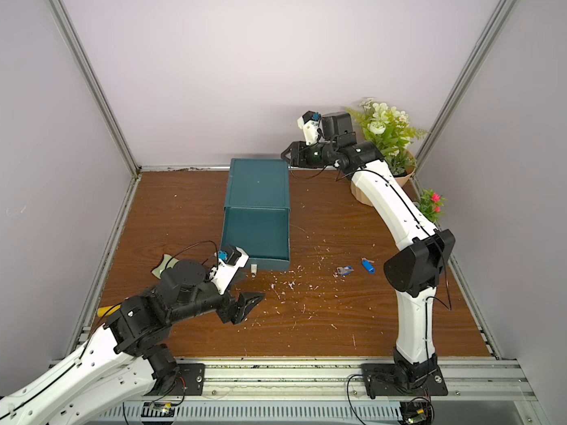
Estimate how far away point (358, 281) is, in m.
0.919
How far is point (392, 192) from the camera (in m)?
0.566
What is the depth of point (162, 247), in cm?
100.9
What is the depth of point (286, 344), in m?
0.807
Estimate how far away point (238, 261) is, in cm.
58.1
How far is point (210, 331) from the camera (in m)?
0.830
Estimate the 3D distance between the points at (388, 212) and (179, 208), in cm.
77.9
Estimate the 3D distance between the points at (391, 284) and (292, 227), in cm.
48.7
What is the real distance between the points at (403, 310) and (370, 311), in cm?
26.8
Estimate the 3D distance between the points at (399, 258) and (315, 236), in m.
0.495
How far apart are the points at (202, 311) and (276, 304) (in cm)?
36.9
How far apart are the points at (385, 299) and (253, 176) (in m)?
0.544
